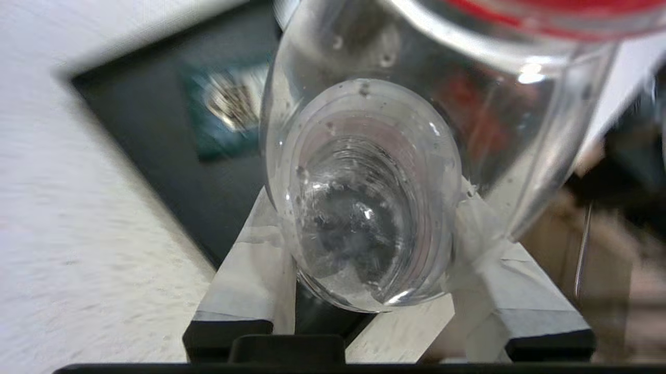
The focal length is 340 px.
depth of the point at 194,75 (mm)	271
farther item, the point at 23,250 vs the point at 173,44	point at 173,44
the point at 222,176 camera range (mm)	251
the point at 424,324 ↔ the point at 111,214 distance (mm)	239
lens-to-point at 388,325 distance (mm)	244
